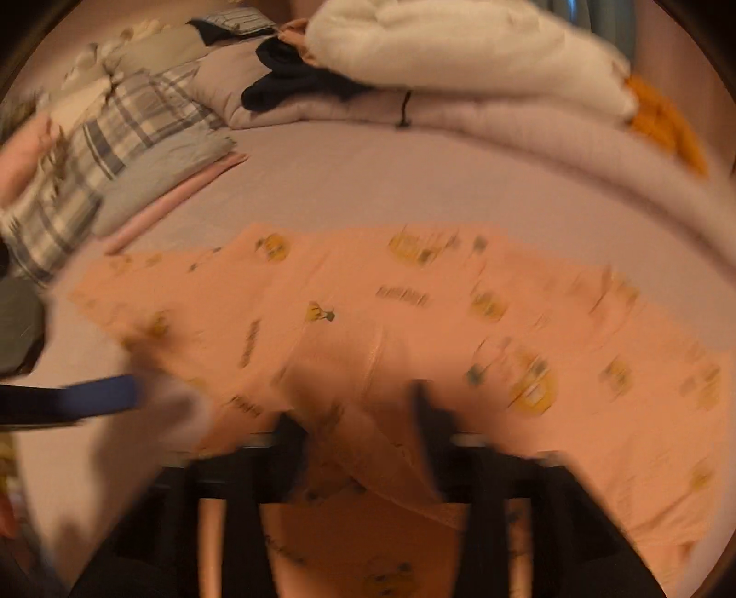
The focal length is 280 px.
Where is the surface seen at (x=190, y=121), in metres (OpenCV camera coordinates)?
(-0.409, -0.448, 0.443)

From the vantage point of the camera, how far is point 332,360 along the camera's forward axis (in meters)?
0.14

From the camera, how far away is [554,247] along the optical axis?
7.00 inches

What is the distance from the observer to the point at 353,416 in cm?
12.6

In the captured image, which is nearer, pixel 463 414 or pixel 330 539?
pixel 330 539

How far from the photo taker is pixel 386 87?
300mm

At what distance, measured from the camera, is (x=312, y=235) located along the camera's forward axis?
0.21m

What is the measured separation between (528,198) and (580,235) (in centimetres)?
6.2

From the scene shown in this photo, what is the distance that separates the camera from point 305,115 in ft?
1.27

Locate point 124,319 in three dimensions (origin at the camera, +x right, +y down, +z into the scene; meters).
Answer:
(-0.214, 0.005, 0.181)

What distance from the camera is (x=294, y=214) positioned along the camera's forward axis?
0.23 meters

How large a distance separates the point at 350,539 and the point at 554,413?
4.39 inches

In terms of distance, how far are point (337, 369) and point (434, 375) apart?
49 millimetres

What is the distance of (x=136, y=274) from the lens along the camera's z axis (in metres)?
0.22

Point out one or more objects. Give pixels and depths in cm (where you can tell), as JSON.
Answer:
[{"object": "dark garment", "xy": [294, 77], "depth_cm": 32.2}, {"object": "shirt", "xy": [414, 299], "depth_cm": 16.1}, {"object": "folded-over sleeve cuff", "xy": [368, 451], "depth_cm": 11.6}, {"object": "plaid cloth", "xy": [92, 152]}]

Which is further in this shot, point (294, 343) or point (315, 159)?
point (315, 159)

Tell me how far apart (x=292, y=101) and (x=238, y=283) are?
398 millimetres

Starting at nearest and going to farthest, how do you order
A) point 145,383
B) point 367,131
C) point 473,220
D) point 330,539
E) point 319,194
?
point 330,539 → point 145,383 → point 473,220 → point 319,194 → point 367,131
